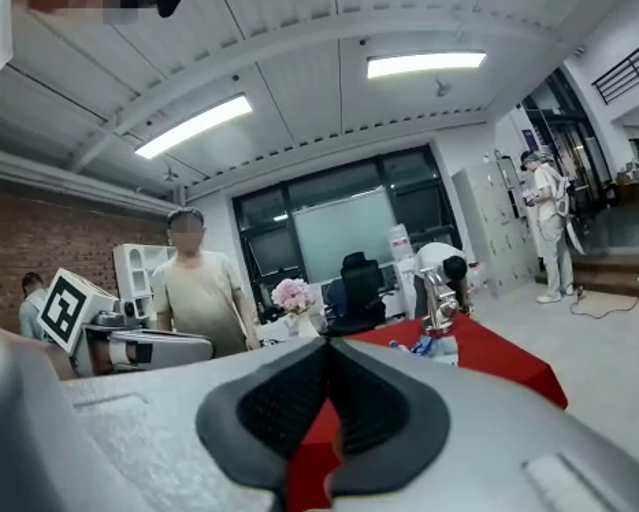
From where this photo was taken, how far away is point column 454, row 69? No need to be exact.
5 feet.

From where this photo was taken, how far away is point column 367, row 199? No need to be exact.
11 feet.

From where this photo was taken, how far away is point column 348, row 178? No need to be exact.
11 feet.

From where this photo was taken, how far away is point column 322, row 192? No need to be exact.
11 feet.

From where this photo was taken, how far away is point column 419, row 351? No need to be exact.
2 feet.

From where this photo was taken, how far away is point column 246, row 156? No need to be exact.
9 feet.

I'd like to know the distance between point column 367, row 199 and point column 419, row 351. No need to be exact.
10 feet.

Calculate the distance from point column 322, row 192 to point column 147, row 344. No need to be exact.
11 feet.

